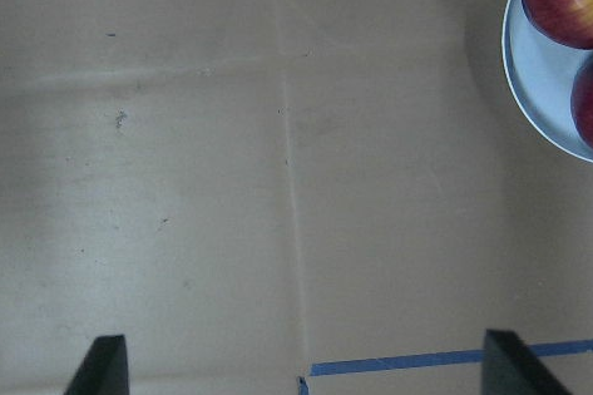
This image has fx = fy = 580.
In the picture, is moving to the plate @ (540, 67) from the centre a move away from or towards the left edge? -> away from
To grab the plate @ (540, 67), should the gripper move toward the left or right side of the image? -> right
